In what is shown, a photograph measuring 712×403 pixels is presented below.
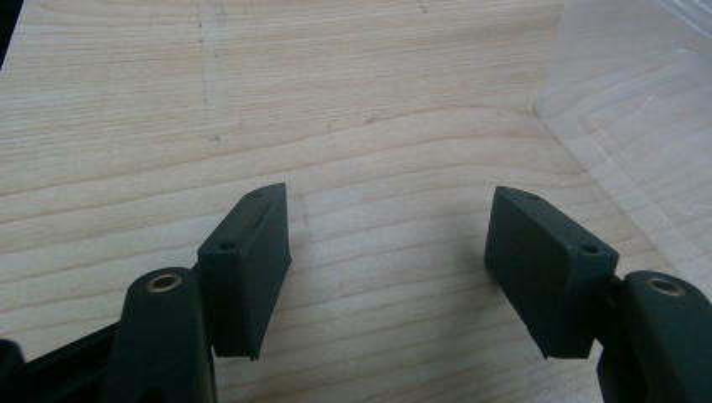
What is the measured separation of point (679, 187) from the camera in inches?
4.64

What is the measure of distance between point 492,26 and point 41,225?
0.18 m

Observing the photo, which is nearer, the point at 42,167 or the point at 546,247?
the point at 546,247

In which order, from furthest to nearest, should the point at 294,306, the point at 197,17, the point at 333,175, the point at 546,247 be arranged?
the point at 197,17, the point at 333,175, the point at 294,306, the point at 546,247

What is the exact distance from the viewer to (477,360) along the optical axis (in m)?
0.09

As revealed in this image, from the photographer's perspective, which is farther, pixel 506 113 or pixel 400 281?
pixel 506 113

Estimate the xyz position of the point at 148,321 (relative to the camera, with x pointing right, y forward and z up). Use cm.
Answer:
(-3.2, 5.6, -1.9)

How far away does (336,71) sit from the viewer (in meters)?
0.14

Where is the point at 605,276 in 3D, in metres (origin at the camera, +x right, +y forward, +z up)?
(0.045, 0.065, -0.013)

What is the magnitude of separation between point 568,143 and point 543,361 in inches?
3.01

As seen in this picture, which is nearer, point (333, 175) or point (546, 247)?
point (546, 247)

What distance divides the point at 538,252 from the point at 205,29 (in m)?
0.15

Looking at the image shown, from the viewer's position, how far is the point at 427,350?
0.10m

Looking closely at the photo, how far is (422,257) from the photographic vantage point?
4.23 inches

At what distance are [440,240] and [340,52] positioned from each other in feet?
0.29

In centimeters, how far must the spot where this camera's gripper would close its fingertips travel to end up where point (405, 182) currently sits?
1.6

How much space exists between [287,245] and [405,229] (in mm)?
36

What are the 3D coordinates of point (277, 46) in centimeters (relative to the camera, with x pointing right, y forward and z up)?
(-3.2, 15.1, 6.5)

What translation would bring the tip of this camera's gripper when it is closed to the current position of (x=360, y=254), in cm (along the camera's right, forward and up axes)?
(-0.9, -0.5, -0.9)

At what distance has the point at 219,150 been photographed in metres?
0.12

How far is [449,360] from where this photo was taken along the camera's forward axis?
0.09m

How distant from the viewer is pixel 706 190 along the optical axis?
11.5 centimetres

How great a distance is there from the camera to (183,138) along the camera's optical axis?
0.417 feet

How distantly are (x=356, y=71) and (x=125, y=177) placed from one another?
92 millimetres

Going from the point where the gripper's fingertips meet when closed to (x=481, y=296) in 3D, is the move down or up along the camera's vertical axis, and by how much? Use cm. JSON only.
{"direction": "down", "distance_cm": 2.0}

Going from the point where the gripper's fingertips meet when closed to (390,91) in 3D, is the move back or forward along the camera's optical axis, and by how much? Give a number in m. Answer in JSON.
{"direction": "forward", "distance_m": 0.027}

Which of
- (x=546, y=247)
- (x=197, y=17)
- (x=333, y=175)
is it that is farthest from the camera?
(x=197, y=17)
